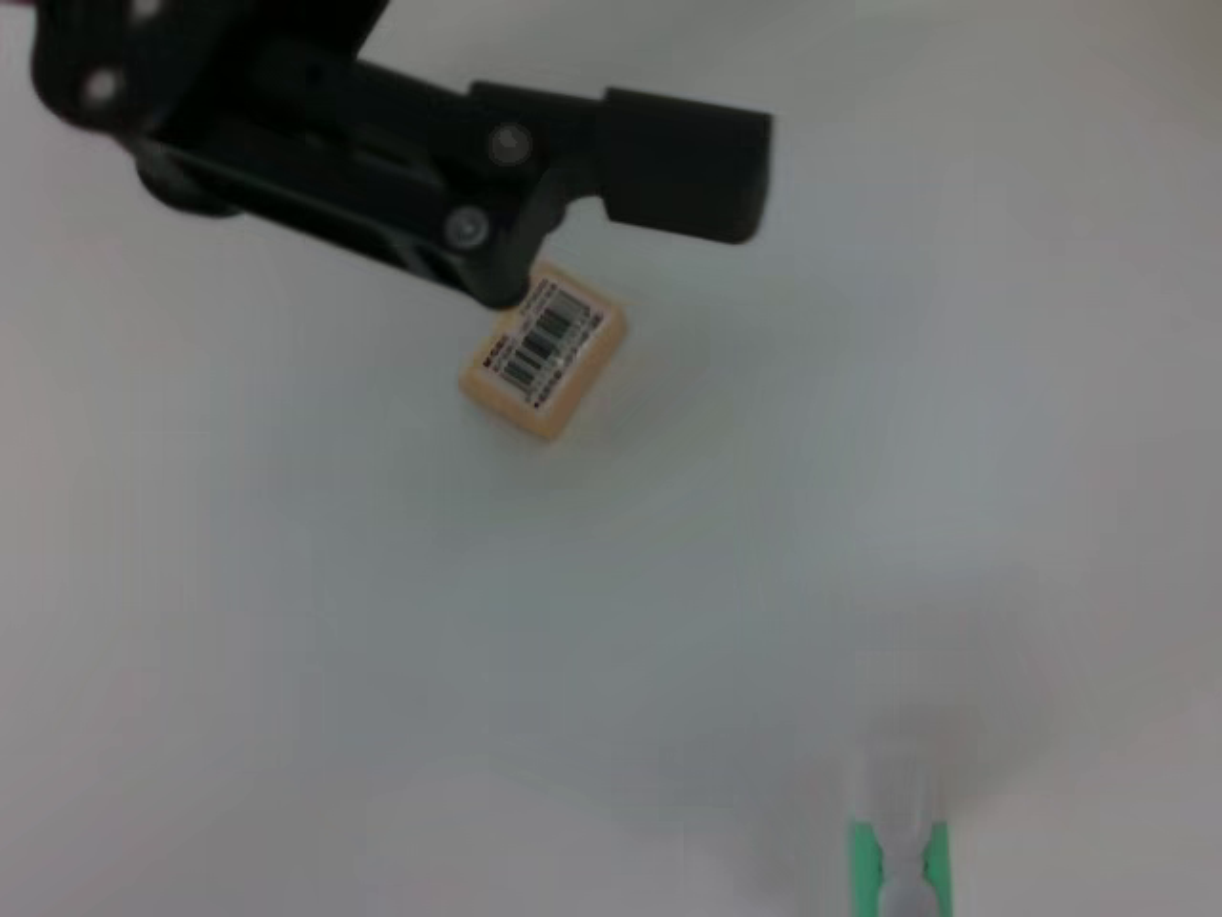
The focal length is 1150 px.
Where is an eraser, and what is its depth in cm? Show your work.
Position in the image: (537, 367)
Opposite edges: (504, 415), (589, 286)
Size in the image = sqrt((589 - 504)**2 + (415 - 286)**2) = 154 px
Real size ~ 3.2 cm
Distance = focal length * real size / size in the image = 1150 * 3.2 / 154 = 23.9 cm
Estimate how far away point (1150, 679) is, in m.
0.22
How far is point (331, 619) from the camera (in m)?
0.24
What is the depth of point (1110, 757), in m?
0.22
